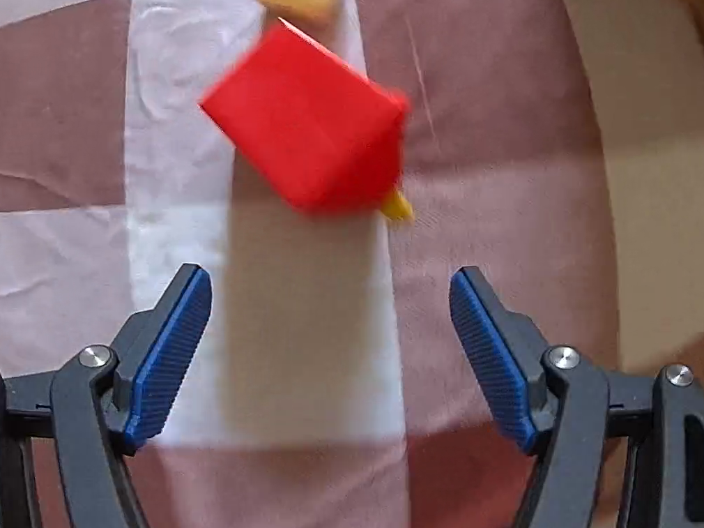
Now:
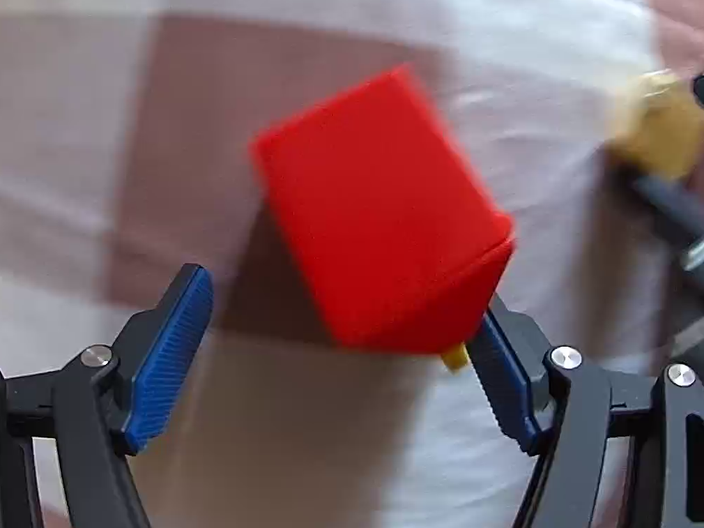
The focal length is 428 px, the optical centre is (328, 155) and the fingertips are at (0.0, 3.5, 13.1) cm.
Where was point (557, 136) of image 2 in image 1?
[214, 15]
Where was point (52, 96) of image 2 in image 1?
out of view
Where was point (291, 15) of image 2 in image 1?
[44, 9]
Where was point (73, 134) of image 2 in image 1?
out of view
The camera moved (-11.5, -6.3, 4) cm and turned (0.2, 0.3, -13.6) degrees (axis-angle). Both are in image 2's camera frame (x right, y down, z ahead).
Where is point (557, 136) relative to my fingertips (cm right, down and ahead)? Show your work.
In image 1: (214, 15)
Lens distortion: too large to triangulate
Depth by eye ≈ 13.6 cm
Right of the camera ≈ 8.1 cm
Down from the camera ≈ -0.7 cm
From the fingertips = (right, down, depth) − fingertips = (8.1, -0.7, 13.6) − (0.0, 3.5, 13.1) = (8.1, -4.2, 0.5) cm
Between the fingers? no
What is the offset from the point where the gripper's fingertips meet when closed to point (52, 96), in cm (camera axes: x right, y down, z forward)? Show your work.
In image 1: out of view, so can't triangulate
Depth by eye ≈ 13.1 cm
Right of the camera ≈ -10.0 cm
Down from the camera ≈ -2.1 cm
From the fingertips = (right, down, depth) − fingertips = (-10.0, -2.1, 13.1) − (0.0, 3.5, 13.1) = (-10.0, -5.6, 0.0) cm
Between the fingers? no
